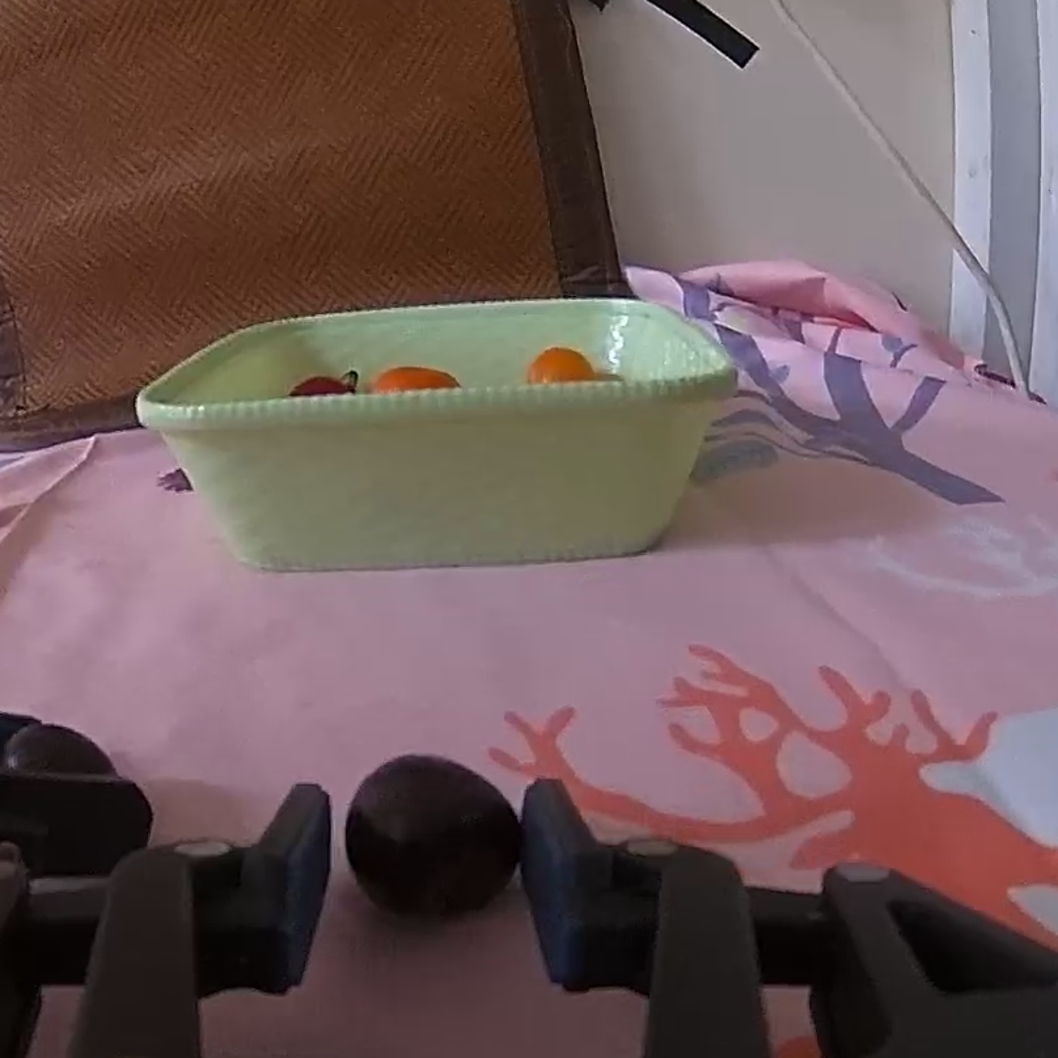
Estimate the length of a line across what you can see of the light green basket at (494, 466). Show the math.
Actual size ~ 14.4 cm
Edges: (172, 448), (707, 423)
Apparent size = sqrt((707 - 172)**2 + (448 - 423)**2) = 536 px
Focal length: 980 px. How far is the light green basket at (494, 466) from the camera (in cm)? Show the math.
Distance = focal length * actual size / apparent size = 980 * 14.4 / 536 = 26.3 cm
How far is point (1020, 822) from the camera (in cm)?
15.7
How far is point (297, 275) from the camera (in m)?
0.529
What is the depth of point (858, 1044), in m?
0.068
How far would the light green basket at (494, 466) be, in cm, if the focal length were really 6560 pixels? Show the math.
Distance = focal length * actual size / apparent size = 6560 * 14.4 / 536 = 176.2 cm
